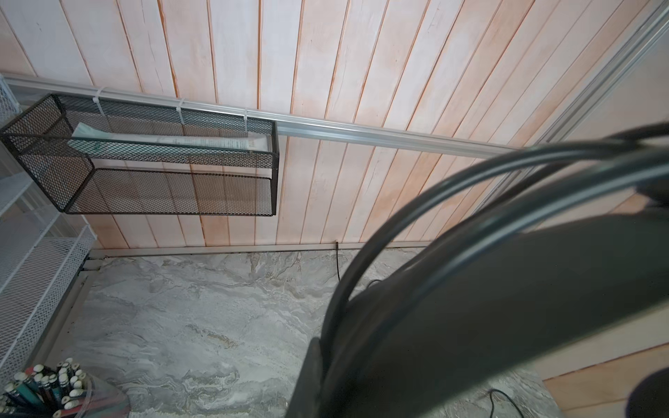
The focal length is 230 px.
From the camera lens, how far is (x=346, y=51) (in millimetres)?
436

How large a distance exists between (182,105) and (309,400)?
47.3 cm

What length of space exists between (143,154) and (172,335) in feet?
1.221

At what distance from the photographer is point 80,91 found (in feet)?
1.188

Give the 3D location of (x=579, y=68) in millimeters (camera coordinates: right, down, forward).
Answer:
(578, -316, 538)

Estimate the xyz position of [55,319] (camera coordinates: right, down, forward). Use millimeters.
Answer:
(-577, 205, 496)

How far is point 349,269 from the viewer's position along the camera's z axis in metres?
0.083

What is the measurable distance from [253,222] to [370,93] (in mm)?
435

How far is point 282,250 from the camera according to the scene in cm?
72.0

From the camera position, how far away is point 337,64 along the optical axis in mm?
447

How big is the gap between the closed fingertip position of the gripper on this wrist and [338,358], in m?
0.034

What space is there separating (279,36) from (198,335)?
0.584 meters

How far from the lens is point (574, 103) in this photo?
0.590m

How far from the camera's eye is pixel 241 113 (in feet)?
1.393

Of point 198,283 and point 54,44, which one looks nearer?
point 54,44

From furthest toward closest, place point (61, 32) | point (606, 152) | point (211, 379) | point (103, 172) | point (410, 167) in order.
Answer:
1. point (410, 167)
2. point (211, 379)
3. point (103, 172)
4. point (61, 32)
5. point (606, 152)

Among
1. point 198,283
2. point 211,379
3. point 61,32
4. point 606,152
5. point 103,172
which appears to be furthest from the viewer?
point 198,283

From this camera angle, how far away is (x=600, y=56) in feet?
1.724

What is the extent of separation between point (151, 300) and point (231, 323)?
0.191 m

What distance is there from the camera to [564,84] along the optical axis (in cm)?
55.8

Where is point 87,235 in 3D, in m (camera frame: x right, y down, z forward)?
(-0.453, 0.034, 0.443)

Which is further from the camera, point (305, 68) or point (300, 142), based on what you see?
point (300, 142)

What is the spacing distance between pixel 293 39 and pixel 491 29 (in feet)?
1.263

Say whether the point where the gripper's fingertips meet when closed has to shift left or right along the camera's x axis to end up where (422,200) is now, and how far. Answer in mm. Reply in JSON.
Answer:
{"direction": "right", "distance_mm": 32}

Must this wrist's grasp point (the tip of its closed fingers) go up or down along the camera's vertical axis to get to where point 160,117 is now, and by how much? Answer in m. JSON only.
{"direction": "up", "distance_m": 0.205}

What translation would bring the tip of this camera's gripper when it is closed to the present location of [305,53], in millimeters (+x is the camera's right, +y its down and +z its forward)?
(-40, -324, 331)
